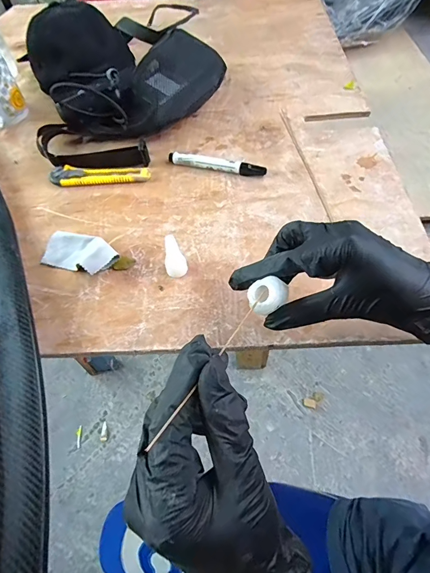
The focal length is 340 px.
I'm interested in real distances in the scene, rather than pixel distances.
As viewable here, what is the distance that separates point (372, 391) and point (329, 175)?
80.0cm

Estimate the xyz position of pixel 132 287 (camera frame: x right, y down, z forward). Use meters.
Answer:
(-0.095, 0.001, 0.397)

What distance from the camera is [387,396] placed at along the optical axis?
1.037m

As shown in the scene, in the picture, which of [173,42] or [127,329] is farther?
[173,42]

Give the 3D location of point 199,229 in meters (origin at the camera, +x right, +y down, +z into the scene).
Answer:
(-0.020, -0.073, 0.443)

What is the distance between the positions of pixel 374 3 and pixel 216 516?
109.96 inches

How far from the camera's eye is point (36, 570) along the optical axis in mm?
240

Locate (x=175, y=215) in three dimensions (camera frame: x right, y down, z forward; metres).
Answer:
(-0.053, -0.093, 0.457)

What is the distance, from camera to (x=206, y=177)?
0.497 m

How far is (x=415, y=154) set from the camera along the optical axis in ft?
5.127

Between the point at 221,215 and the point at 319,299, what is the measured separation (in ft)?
0.710

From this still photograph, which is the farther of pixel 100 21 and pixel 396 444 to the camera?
pixel 396 444

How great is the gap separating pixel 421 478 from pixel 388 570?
0.708 meters

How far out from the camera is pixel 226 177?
494 millimetres

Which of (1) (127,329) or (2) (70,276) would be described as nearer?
(1) (127,329)

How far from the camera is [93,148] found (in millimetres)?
536

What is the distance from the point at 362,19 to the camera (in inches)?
82.77

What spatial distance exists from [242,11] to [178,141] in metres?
0.522

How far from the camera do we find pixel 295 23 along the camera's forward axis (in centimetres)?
76.8

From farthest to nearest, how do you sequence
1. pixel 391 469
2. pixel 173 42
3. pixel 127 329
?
pixel 391 469 → pixel 173 42 → pixel 127 329

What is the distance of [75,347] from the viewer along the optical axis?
1.179ft

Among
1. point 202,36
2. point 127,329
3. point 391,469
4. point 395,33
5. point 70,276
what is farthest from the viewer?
point 395,33

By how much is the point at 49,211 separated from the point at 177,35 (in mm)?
371
